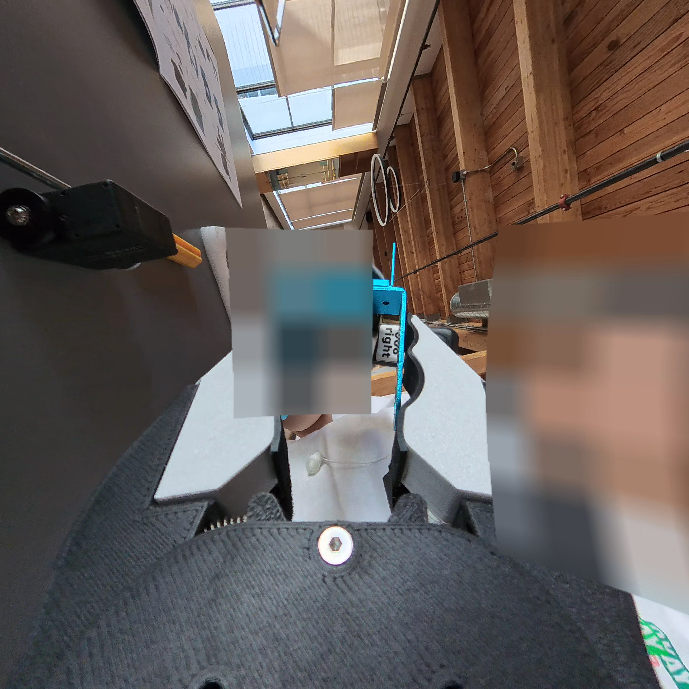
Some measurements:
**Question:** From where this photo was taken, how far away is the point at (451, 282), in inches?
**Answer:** 193.4in

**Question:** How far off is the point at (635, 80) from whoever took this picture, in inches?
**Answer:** 75.9in

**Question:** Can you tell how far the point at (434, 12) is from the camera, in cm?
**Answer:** 305.5cm

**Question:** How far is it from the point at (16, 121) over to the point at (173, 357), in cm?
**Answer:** 12.6cm

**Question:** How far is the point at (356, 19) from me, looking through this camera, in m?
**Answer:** 3.617m

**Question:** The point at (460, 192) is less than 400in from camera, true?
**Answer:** yes

